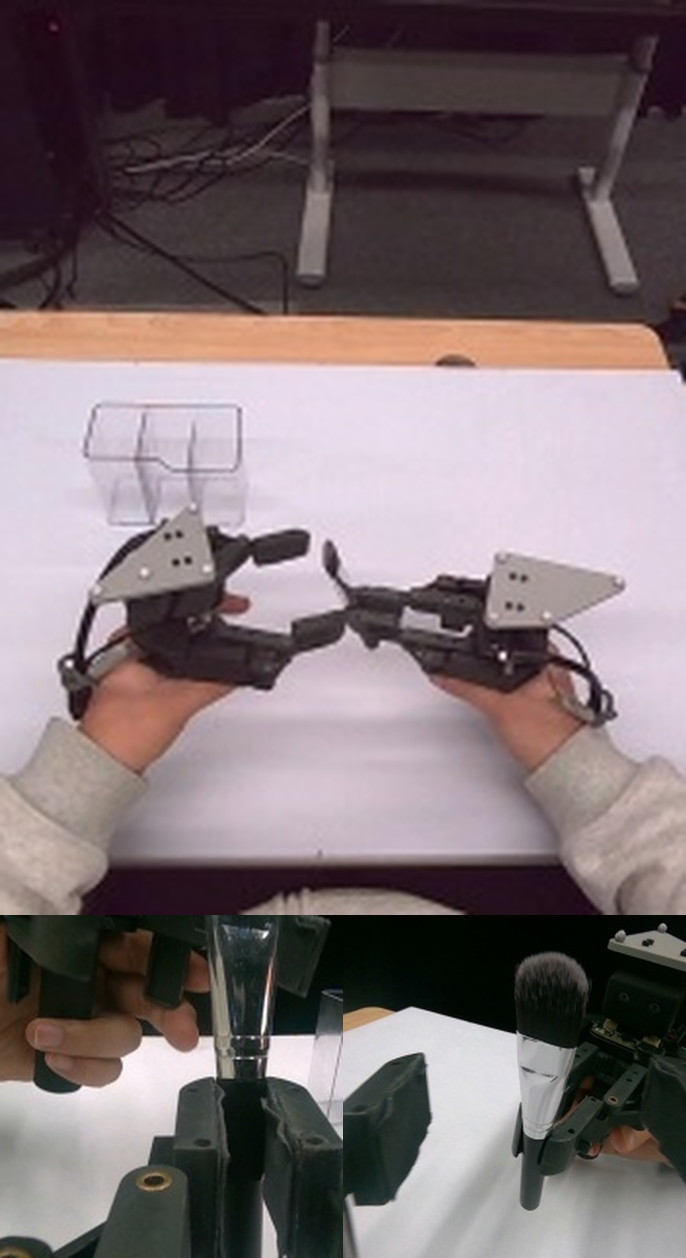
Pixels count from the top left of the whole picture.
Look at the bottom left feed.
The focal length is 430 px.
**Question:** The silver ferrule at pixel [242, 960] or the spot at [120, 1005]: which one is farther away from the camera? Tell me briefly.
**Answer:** The spot at [120, 1005], by depth.

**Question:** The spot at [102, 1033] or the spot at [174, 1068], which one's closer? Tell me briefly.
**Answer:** The spot at [102, 1033] is closer to the camera.

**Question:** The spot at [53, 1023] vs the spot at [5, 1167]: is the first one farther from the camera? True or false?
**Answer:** false

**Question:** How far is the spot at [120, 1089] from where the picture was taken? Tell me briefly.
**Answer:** About 38.0 centimetres.

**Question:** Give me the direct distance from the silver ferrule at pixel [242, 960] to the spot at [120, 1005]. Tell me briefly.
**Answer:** About 14.2 centimetres, straight-line.

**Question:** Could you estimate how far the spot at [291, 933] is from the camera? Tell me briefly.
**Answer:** Somewhere near 13.1 centimetres.

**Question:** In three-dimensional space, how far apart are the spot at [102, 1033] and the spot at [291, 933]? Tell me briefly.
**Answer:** That's roughly 10.4 centimetres.

